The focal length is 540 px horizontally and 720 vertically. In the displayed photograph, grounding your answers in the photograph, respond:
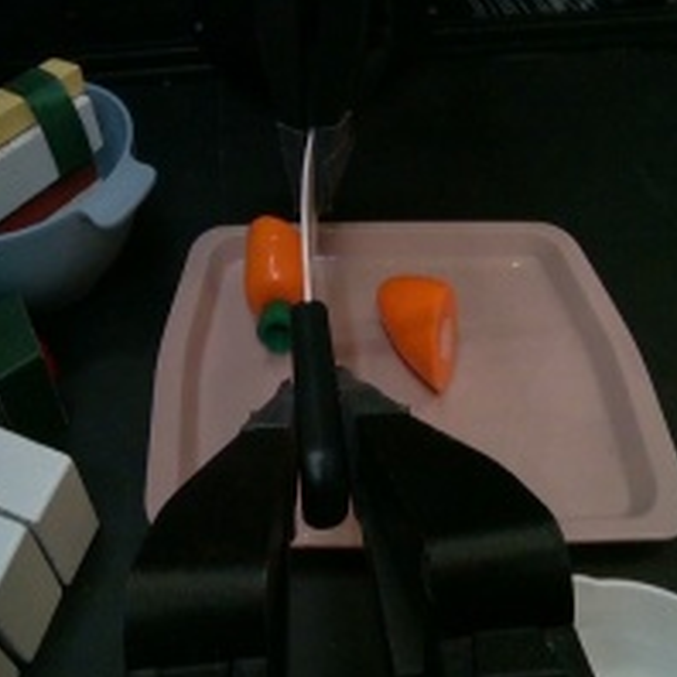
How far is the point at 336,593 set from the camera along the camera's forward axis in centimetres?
19.8

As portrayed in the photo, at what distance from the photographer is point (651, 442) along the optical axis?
0.225 metres

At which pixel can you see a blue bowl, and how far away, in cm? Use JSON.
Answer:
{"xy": [22, 264], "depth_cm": 23.1}

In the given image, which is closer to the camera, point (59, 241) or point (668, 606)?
point (668, 606)

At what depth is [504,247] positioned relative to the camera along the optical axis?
299mm

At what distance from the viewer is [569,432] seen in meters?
0.239

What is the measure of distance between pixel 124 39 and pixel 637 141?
410mm

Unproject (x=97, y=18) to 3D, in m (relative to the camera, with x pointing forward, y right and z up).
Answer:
(0.474, -0.223, 0.222)

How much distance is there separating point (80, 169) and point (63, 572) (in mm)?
163

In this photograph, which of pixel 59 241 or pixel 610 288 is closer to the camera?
pixel 59 241

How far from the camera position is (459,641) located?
7.2 centimetres

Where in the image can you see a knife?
(316,412)

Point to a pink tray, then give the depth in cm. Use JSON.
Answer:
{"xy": [603, 425], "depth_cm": 24.1}

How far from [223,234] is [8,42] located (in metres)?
0.314

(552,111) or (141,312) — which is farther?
(552,111)

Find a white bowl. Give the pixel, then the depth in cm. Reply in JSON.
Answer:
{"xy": [675, 671], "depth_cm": 17.0}

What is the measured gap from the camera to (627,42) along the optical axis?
455 millimetres

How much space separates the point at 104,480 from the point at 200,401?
0.047 metres

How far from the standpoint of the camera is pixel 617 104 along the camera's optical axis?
404 millimetres

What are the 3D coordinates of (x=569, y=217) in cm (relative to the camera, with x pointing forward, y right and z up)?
(32.5, 13.7, 5.4)

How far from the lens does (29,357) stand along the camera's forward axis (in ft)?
0.685
